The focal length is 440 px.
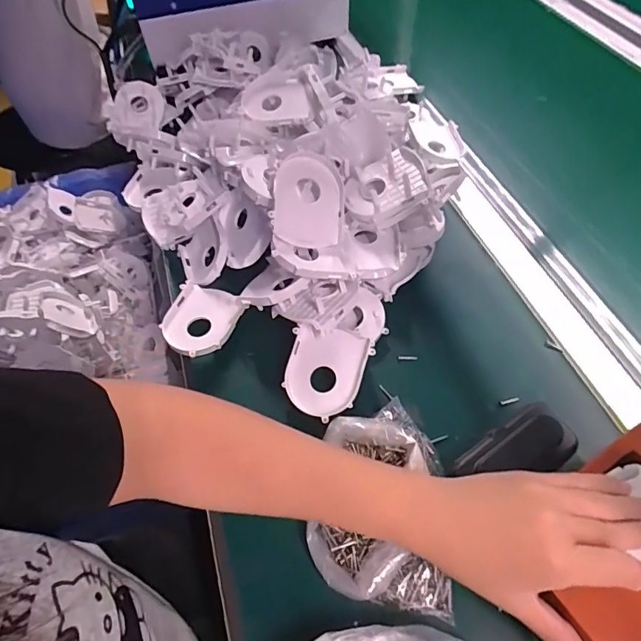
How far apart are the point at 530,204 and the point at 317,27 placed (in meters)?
1.209

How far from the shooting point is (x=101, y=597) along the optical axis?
0.778 feet

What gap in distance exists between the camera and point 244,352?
1.441 ft

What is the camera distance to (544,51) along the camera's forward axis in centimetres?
116.7

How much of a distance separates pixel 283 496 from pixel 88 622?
122 mm

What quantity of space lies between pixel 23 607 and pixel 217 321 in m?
0.267

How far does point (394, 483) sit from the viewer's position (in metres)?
0.277

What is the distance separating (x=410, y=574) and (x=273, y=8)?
28.01 inches

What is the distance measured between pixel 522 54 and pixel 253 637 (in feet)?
4.663

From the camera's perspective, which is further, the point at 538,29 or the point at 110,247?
the point at 538,29

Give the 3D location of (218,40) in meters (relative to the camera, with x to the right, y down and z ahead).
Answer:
(-0.130, -0.357, 0.567)

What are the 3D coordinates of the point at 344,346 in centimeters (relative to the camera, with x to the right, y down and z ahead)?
(2.2, 2.4, 40.3)

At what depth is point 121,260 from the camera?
726 mm

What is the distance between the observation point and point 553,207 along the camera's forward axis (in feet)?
5.171

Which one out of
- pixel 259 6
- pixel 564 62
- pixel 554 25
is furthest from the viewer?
pixel 564 62

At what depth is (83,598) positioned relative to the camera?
228 millimetres

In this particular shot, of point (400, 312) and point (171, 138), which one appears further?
point (171, 138)

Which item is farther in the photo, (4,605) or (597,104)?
(597,104)

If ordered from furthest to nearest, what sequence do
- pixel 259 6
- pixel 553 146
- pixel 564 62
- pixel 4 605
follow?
pixel 553 146, pixel 564 62, pixel 259 6, pixel 4 605

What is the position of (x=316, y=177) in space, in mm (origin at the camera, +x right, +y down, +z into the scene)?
(-4, -131, 406)

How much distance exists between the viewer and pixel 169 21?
63.6cm

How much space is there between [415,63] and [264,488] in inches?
58.45

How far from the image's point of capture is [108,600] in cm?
24.0
